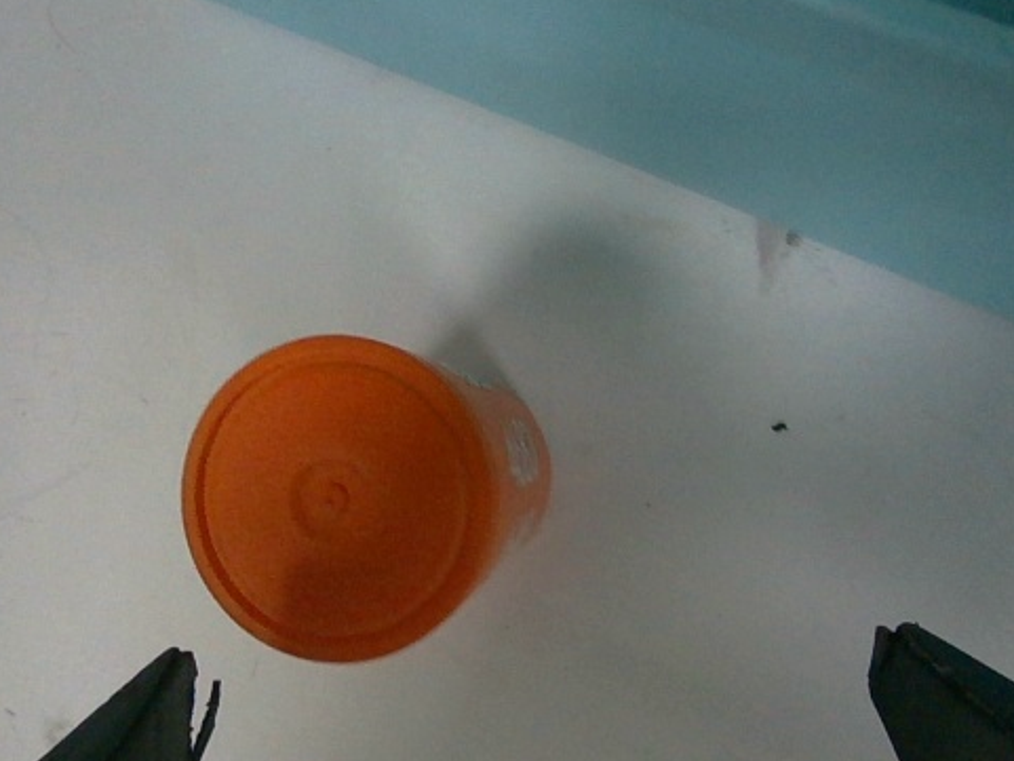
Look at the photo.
1. What would you say the width of the orange cylinder seen at [363, 479] is? Roughly is fine.
Roughly 5 centimetres.
2. Depth to the orange cylinder seen at [363, 479], please. Roughly is fine.
Somewhere near 11 centimetres.
